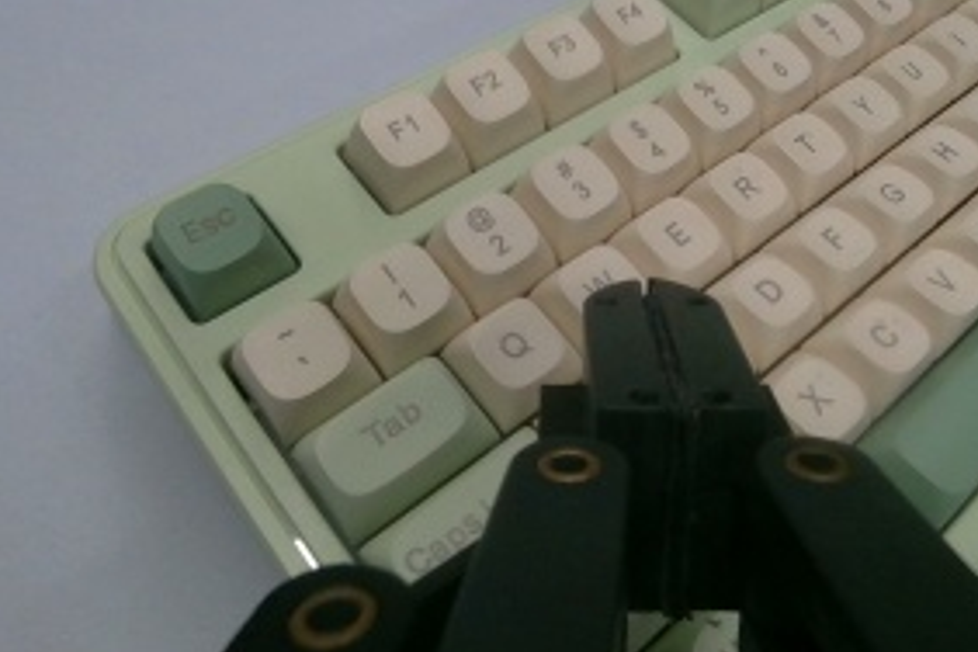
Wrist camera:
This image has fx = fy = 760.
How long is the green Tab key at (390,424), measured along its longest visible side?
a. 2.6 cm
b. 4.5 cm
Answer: a
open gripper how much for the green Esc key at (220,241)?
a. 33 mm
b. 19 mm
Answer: b
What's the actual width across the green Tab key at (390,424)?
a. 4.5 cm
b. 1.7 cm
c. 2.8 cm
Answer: b
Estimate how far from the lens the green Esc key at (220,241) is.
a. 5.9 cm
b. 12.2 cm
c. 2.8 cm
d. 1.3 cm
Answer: b
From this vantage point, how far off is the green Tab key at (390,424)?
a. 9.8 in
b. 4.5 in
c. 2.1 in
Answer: b
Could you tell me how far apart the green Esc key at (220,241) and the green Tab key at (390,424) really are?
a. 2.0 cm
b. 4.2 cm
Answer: b
